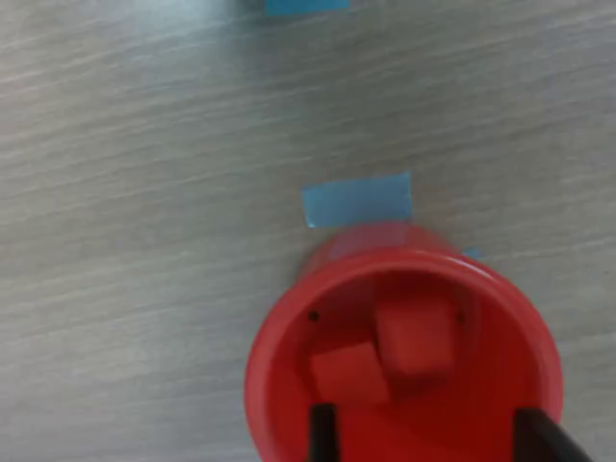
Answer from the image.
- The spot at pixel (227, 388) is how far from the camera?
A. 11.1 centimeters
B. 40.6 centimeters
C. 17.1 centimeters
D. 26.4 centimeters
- D.
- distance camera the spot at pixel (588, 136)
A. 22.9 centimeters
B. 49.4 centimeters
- A.
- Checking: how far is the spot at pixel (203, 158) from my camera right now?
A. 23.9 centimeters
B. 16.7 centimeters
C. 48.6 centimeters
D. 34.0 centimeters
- A.
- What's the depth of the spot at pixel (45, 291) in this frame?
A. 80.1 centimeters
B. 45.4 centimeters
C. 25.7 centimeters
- C.
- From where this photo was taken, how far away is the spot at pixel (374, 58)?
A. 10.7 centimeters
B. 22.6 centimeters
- B.
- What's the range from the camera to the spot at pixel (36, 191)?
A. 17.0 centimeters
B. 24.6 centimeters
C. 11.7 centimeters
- B.
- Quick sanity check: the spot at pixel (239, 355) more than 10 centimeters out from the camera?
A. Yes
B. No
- A.
